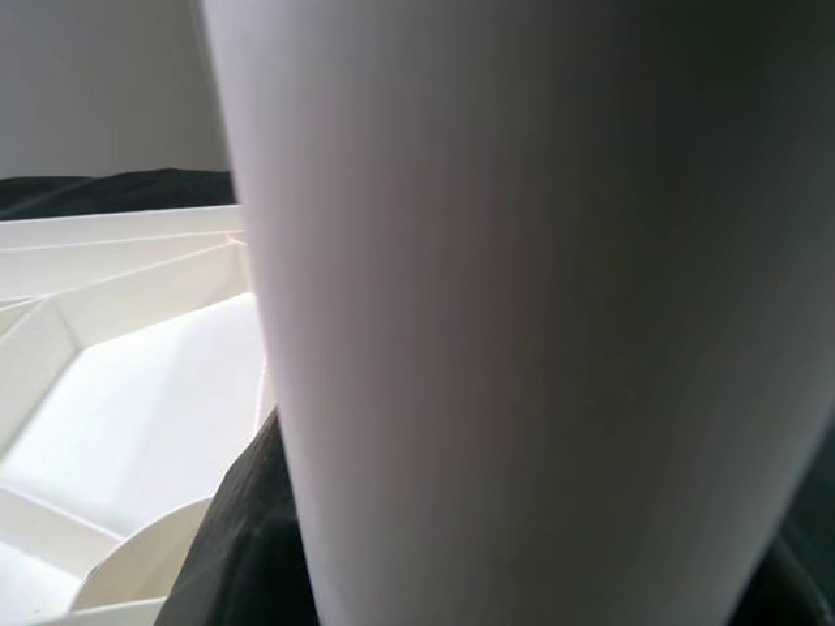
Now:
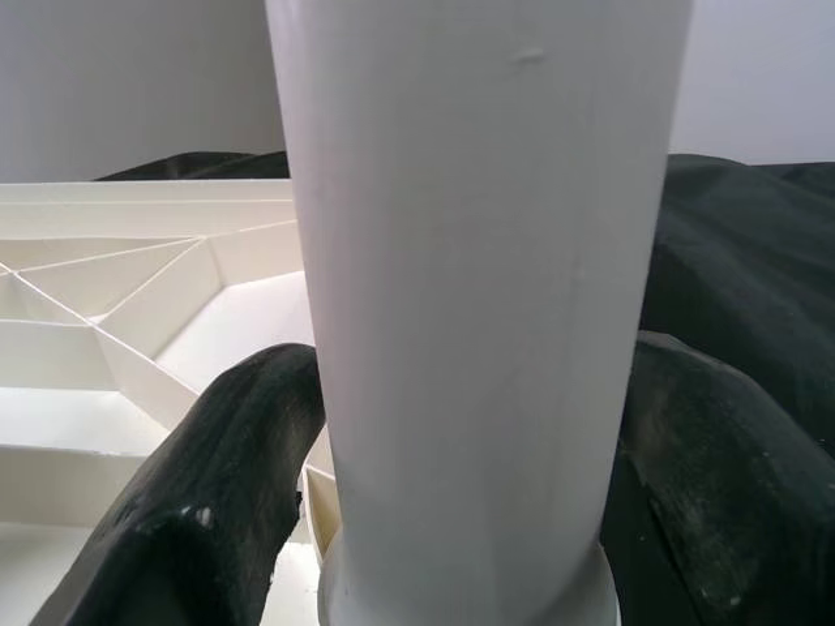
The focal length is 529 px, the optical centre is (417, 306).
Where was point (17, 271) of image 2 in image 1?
out of view
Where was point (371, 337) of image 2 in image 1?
out of view
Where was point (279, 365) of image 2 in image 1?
on the gripper
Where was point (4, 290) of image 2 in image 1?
out of view
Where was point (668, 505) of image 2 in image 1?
on the gripper
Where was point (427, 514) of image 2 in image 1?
out of view
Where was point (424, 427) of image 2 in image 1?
out of view
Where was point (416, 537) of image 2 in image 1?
out of view
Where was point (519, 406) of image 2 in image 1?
out of view
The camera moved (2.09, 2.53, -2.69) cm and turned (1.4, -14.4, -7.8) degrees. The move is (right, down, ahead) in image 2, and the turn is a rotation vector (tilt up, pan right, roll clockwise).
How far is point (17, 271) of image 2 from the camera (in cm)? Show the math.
Match in image 1: out of view, so can't triangulate
Estimated depth ≈ 31.1 cm
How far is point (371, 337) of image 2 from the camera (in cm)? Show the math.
Match in image 1: out of view, so can't triangulate
Estimated depth ≈ 6.0 cm
